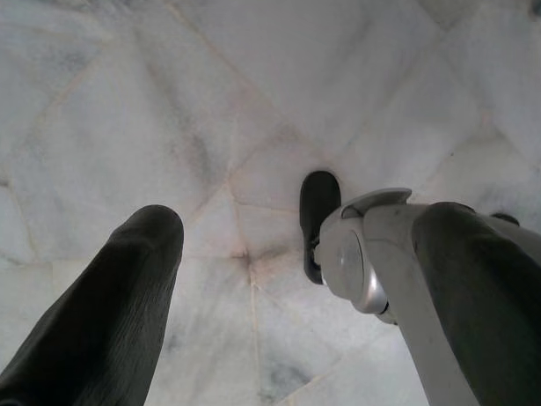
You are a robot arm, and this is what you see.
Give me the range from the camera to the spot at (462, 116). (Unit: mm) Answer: 588 millimetres.
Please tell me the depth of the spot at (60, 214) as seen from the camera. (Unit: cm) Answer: 61.6 centimetres.
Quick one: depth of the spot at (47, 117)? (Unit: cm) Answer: 59.8 centimetres.
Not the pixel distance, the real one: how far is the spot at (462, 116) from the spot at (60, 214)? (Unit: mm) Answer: 703 millimetres.
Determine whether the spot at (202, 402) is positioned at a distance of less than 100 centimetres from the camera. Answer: Yes.
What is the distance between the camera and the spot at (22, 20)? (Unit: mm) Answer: 586 millimetres.
